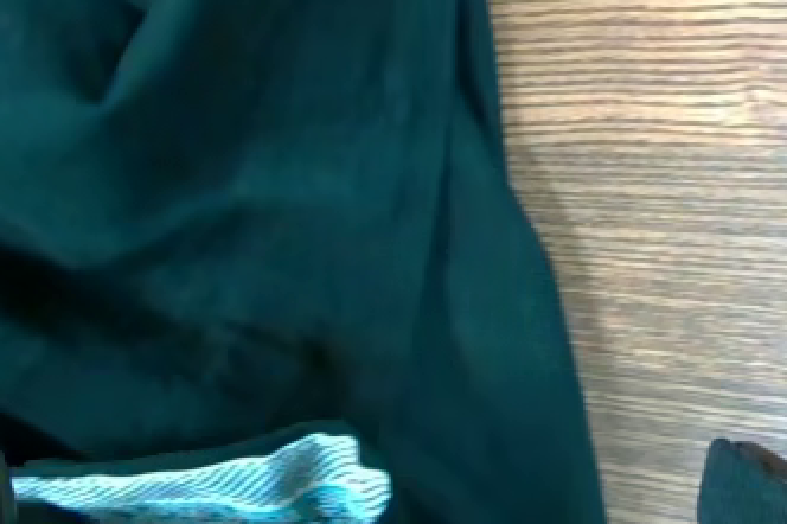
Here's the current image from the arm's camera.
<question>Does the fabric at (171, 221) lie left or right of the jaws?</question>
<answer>Left.</answer>
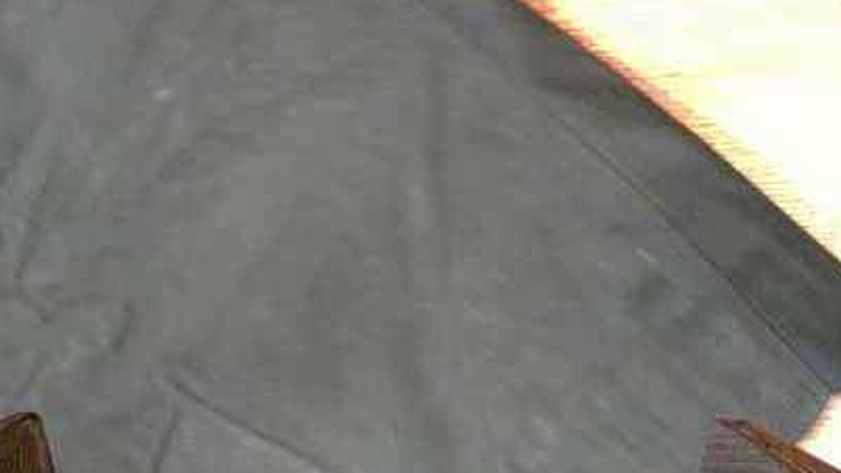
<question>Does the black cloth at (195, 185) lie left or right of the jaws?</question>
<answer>Left.</answer>
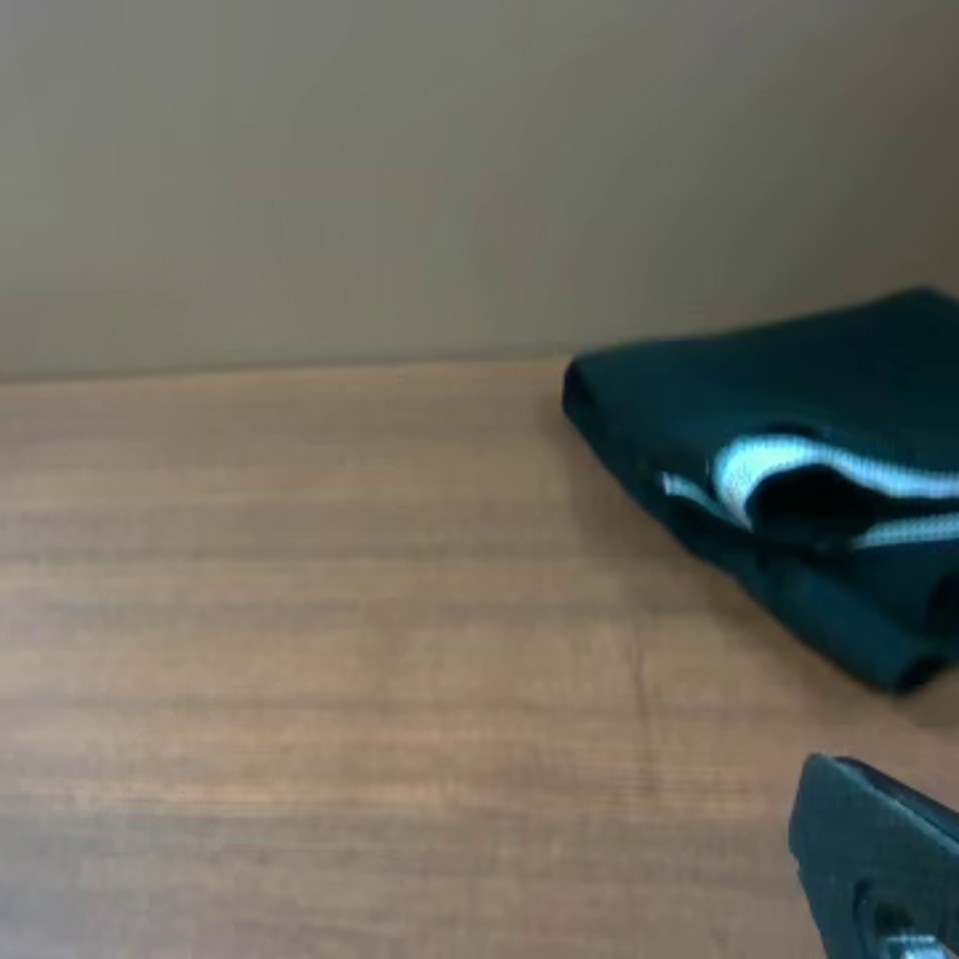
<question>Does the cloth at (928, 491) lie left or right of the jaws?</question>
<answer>Right.</answer>
